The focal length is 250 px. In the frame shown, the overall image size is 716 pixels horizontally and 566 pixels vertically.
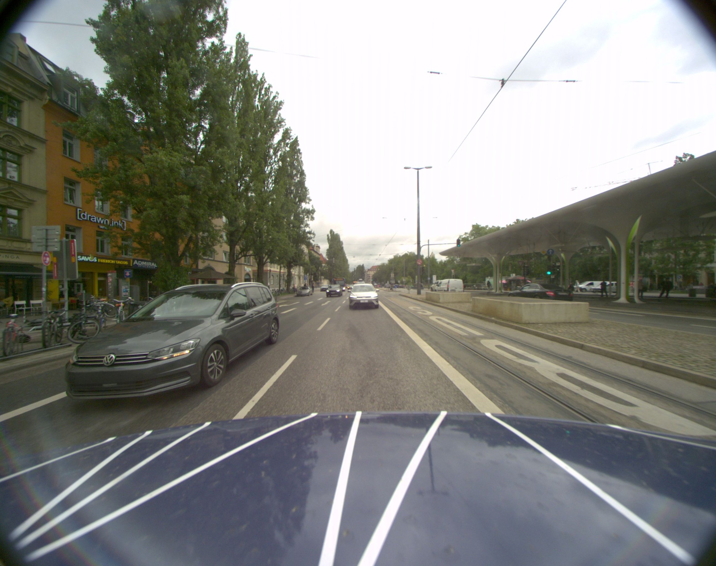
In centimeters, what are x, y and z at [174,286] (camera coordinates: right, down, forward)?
(-1284, 7, 1749)

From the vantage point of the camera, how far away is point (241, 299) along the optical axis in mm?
5253

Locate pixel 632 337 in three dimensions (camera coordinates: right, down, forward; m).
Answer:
(6.76, 1.28, 6.23)

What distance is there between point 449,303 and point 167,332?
604 inches

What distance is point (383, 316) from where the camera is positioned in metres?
11.9

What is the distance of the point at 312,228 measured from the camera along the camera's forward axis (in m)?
46.1

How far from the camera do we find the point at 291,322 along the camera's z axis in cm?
1152

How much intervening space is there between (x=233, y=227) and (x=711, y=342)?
29.3 m

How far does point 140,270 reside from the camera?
76.4 ft

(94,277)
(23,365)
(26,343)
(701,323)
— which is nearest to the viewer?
(23,365)

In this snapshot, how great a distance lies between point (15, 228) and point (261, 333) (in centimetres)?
2176

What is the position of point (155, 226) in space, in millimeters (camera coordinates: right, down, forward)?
(-13652, -3983, 16807)

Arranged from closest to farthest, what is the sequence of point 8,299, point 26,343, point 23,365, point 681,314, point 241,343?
1. point 241,343
2. point 23,365
3. point 26,343
4. point 681,314
5. point 8,299

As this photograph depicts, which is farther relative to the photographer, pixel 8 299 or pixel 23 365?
pixel 8 299

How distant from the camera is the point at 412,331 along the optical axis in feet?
26.5

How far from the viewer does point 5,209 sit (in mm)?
14669

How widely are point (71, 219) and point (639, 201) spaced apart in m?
37.2

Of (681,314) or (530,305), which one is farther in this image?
(681,314)

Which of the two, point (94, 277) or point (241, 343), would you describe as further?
point (94, 277)

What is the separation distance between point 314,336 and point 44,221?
21476 mm

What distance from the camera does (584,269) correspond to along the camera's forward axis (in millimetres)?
58954

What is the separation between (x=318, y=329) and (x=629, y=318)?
12.8 metres

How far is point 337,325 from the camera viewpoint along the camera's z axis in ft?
32.4
